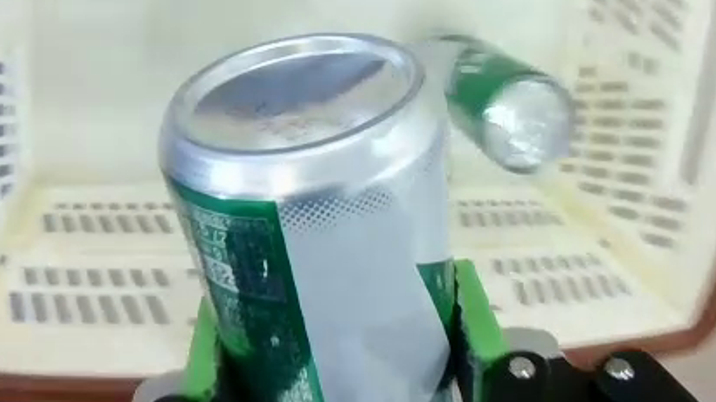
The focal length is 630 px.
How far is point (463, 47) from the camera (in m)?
0.350
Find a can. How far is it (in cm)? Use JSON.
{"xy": [302, 151], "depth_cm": 9.6}
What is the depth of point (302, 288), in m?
0.104
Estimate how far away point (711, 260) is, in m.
0.272
